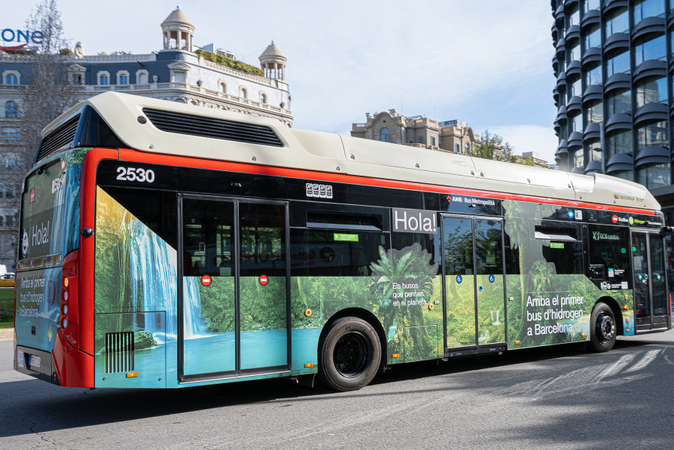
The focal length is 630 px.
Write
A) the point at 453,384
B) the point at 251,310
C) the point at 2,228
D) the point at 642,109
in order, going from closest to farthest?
the point at 251,310 → the point at 453,384 → the point at 642,109 → the point at 2,228

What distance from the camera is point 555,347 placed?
1247 centimetres

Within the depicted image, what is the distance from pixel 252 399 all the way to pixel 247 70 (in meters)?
75.8

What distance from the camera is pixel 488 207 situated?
9.62 m

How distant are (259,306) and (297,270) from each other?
67cm

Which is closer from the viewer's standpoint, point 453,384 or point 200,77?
point 453,384

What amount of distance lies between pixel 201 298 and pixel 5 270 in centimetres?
4993

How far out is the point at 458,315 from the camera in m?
9.05

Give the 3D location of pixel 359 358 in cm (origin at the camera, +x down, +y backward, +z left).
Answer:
(174, -820, -30)

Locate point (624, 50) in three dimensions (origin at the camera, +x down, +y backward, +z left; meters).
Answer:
(-11.80, -41.62, -19.52)

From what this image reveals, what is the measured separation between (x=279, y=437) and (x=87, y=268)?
2.42 metres

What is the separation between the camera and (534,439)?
552cm

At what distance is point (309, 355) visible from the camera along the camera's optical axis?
7529 mm

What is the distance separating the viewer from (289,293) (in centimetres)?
735

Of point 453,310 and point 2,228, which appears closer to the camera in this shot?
point 453,310

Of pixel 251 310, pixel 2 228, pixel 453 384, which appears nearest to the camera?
pixel 251 310

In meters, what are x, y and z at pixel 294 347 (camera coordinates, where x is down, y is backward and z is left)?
(1.43, -7.39, 0.50)

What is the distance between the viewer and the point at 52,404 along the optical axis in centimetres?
766

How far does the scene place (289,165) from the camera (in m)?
7.62

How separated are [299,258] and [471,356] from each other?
436 cm

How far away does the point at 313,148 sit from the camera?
8.03m

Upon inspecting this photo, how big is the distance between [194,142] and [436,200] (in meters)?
3.69

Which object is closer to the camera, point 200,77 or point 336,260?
point 336,260
